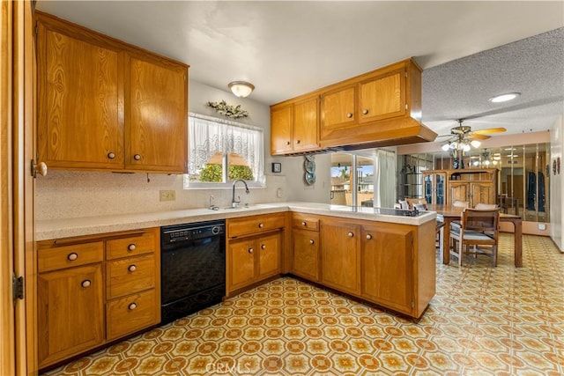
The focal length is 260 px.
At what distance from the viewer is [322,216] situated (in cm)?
283

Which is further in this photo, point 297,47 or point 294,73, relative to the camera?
point 294,73

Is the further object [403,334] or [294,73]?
[294,73]

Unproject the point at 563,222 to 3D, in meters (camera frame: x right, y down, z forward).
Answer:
(4.70, 0.57, 4.30)

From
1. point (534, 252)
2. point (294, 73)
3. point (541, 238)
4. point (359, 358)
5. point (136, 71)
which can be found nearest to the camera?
point (359, 358)

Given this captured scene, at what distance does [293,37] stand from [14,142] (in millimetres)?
1931

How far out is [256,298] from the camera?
106 inches

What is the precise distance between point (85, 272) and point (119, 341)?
0.62m

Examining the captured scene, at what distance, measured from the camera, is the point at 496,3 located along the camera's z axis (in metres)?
1.66

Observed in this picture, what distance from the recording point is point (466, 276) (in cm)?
334

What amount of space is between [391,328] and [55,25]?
341cm

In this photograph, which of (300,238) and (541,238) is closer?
(300,238)

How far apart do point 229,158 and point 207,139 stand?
0.37 meters

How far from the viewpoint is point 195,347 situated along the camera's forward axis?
74.6 inches

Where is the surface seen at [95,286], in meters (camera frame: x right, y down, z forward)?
(-1.27, 0.67, 1.76)

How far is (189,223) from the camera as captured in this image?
2256 mm

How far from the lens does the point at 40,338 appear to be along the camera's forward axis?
156 centimetres

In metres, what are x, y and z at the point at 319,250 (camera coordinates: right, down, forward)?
(0.42, 0.70, 2.86)

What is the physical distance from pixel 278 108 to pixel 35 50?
8.18 feet

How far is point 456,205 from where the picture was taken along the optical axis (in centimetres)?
514

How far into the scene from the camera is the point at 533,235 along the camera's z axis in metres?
5.91

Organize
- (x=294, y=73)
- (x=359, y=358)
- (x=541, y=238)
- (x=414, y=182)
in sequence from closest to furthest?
(x=359, y=358) → (x=294, y=73) → (x=541, y=238) → (x=414, y=182)

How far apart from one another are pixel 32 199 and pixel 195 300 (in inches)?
68.8
